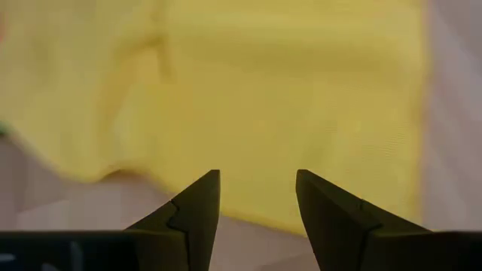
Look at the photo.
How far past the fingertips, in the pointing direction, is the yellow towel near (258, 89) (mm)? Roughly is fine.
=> 109 millimeters
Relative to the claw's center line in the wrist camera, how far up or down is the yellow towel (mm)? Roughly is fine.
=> 21 millimeters up
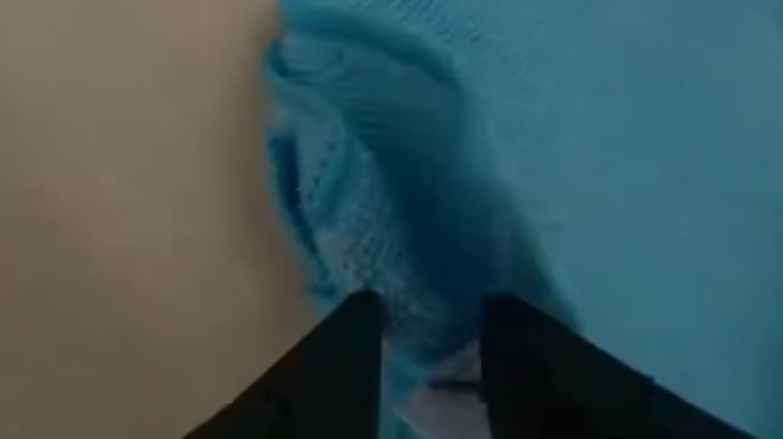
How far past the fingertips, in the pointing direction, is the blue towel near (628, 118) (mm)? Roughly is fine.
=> 51 millimeters
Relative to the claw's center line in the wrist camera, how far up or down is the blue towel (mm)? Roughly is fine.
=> 21 millimeters up
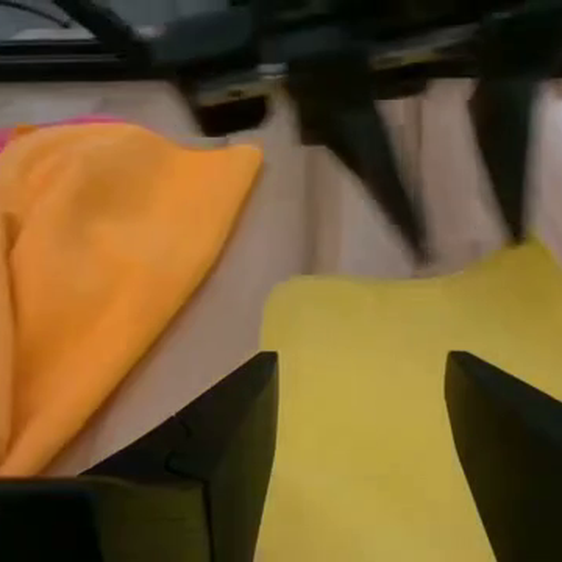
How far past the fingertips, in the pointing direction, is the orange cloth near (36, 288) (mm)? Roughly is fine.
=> 122 millimeters
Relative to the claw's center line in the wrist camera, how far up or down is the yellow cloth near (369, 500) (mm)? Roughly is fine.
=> 82 millimeters down
